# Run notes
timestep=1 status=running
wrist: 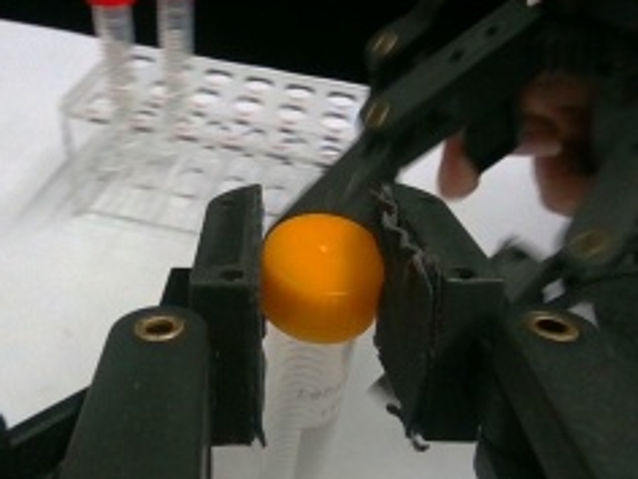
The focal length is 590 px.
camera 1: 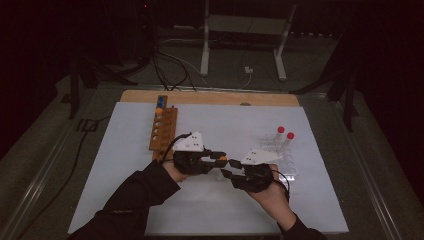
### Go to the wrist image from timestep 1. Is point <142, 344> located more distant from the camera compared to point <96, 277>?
no

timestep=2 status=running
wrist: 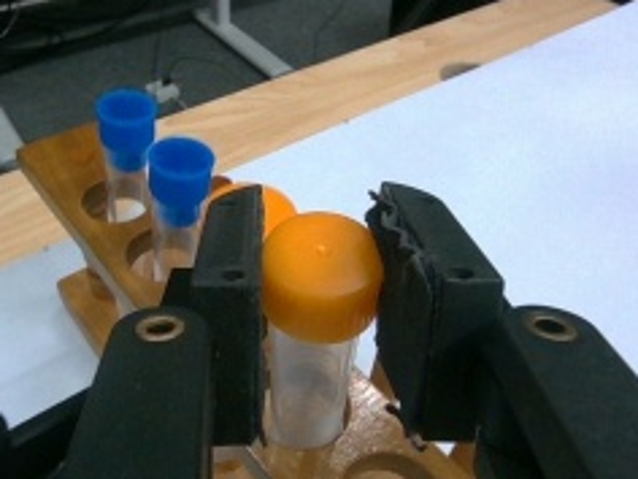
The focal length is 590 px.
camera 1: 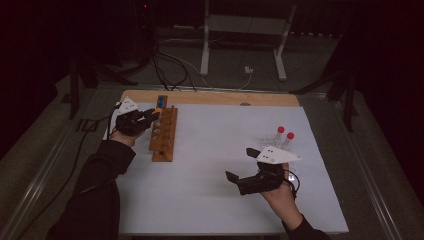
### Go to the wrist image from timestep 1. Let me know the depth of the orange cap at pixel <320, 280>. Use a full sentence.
From the lens, the orange cap at pixel <320, 280> is about 8.3 cm away.

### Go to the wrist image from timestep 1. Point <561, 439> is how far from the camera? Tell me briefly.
In camera coordinates, point <561, 439> has a depth of 5.8 cm.

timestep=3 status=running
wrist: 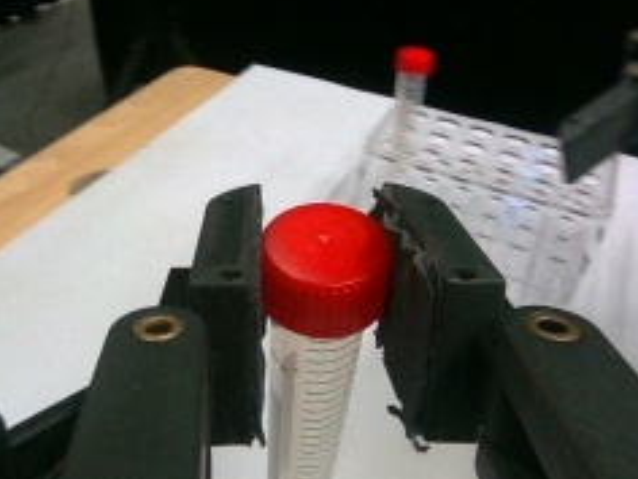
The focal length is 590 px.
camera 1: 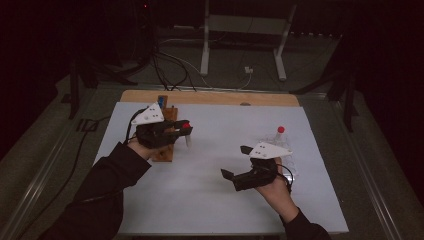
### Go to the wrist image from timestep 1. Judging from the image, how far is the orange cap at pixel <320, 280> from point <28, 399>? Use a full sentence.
Taking depth into account, the orange cap at pixel <320, 280> and point <28, 399> are 21.2 cm apart.

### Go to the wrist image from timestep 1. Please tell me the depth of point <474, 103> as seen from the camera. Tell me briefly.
The distance between the lens and point <474, 103> is 15.1 cm.

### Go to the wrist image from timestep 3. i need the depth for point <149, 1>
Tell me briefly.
Measured from the camera, point <149, 1> is 137.2 cm away.

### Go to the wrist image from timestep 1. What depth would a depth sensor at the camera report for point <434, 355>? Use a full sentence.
As far as I can tell, point <434, 355> is 7.8 cm from the camera.

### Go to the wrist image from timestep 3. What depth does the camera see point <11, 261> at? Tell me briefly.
Point <11, 261> is at a depth of 38.2 cm.

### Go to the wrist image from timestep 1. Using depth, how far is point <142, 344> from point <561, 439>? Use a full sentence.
The direct distance between point <142, 344> and point <561, 439> works out to 4.3 cm.

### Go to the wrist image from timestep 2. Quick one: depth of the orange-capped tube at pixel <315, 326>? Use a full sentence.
The depth of the orange-capped tube at pixel <315, 326> is 8.5 cm.

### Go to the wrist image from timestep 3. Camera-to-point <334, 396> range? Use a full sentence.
The estimated depth of point <334, 396> from the camera is 10.1 cm.

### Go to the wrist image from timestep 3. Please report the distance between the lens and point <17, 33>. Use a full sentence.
The distance from the camera to point <17, 33> comes out to 219.1 cm.

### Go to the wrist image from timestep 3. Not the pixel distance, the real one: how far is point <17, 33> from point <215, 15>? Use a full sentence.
The segment joining point <17, 33> and point <215, 15> has a length of 132.1 cm.

